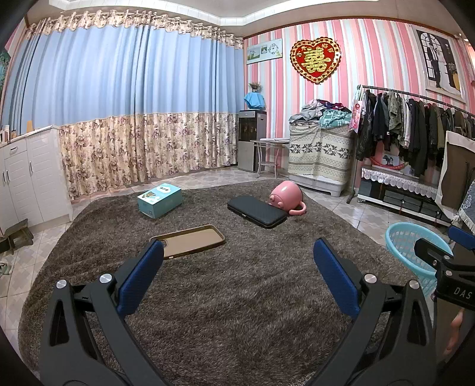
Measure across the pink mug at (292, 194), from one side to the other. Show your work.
Actual span ≈ 7.3 cm
Edge pixels: (284, 210), (297, 185)
Span in pixels = sqrt((297 - 284)^2 + (210 - 185)^2) = 28 px
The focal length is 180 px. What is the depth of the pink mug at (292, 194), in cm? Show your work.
Depth = focal length * actual span / span in pixels = 180 * 7.3 / 28 = 46.9 cm
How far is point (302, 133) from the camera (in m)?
2.046
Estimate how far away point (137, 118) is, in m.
1.963
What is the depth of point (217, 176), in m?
2.696
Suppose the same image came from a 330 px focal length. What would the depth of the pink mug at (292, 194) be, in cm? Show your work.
Depth = focal length * actual span / span in pixels = 330 * 7.3 / 28 = 86.0 cm
